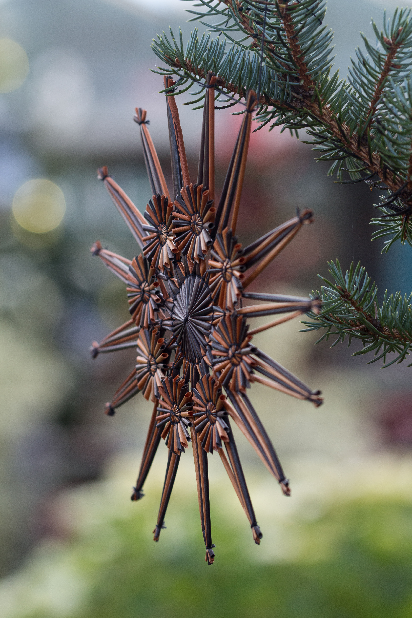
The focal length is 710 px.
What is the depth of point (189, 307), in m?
0.342
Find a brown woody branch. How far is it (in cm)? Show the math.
Position in the image: (382, 78)
Edges: (364, 130), (401, 28)
Size in pixels = sqrt((401 - 364)^2 + (130 - 28)^2) = 109 px
Actual size ≈ 4.6 cm
Distance = focal length * actual size / size in pixels = 710 * 4.6 / 109 = 30.0 cm
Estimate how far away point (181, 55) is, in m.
0.336
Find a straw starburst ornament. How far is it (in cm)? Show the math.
Position in the image: (198, 313)
Edges: (168, 80), (213, 558)
Size in pixels = sqrt((213 - 168)^2 + (558 - 80)^2) = 480 px
Actual size ≈ 23.0 cm
Distance = focal length * actual size / size in pixels = 710 * 23.0 / 480 = 34.0 cm
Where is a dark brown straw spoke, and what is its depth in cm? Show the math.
Position in the image: (236, 172)
Edges: (221, 231), (252, 90)
Size in pixels = sqrt((252 - 221)^2 + (231 - 90)^2) = 144 px
Actual size ≈ 6.6 cm
Distance = focal length * actual size / size in pixels = 710 * 6.6 / 144 = 32.5 cm
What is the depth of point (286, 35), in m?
0.306
